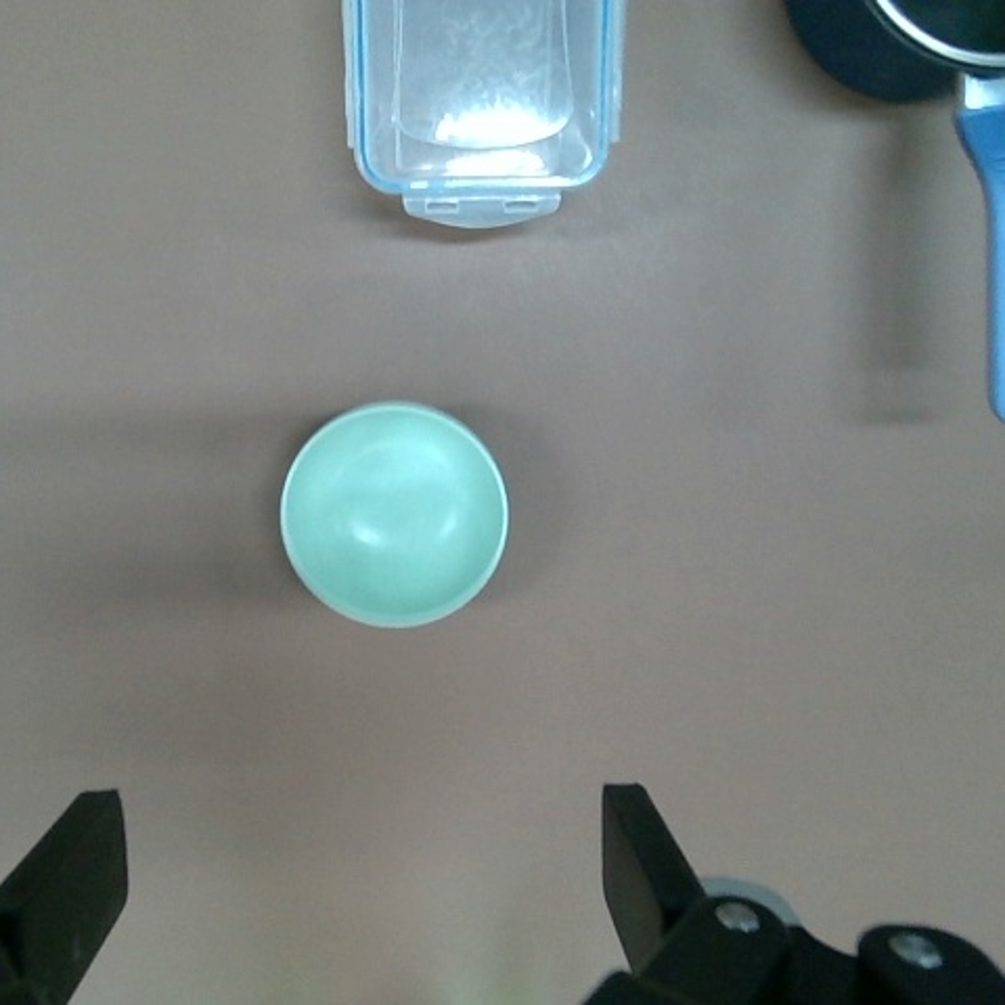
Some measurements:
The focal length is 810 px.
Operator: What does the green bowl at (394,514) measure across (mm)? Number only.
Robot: 139
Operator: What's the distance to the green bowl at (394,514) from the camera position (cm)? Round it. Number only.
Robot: 52
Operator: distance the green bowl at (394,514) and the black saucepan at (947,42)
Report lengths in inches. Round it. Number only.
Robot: 15
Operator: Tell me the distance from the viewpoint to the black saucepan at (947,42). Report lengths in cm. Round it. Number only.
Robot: 39
